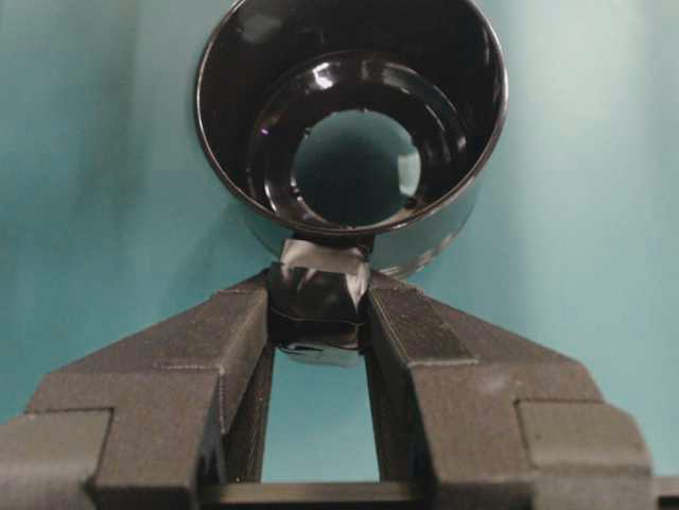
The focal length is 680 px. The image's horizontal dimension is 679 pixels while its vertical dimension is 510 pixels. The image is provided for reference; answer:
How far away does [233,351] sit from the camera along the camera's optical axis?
100mm

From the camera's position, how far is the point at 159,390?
0.084 meters

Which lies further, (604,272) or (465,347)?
(604,272)

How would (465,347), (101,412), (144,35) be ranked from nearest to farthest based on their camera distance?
1. (101,412)
2. (465,347)
3. (144,35)

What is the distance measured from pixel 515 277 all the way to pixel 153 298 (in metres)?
0.112

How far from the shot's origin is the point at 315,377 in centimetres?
20.2

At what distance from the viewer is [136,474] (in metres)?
0.070

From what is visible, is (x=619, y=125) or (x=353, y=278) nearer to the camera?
(x=353, y=278)

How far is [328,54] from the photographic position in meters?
0.185

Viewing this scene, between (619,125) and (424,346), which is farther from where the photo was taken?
(619,125)

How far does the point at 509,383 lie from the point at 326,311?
4.5 cm

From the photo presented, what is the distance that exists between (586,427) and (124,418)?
0.052m

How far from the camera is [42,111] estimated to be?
23.0cm

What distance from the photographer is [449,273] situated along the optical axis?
0.684ft

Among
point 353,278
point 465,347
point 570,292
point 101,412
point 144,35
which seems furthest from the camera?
point 144,35

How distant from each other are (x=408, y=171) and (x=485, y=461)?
123 mm

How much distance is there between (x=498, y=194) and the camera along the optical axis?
21.4 cm

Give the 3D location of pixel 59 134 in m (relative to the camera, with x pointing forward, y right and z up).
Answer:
(0.227, -0.090, 0.039)

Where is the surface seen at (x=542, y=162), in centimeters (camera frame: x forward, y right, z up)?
(21.6, 6.9, 2.8)

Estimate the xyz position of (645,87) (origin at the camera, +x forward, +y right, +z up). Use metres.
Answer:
(0.221, 0.105, 0.054)

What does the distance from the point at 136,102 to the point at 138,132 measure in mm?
11

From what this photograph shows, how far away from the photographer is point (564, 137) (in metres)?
0.218

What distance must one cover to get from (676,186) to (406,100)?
0.309 ft
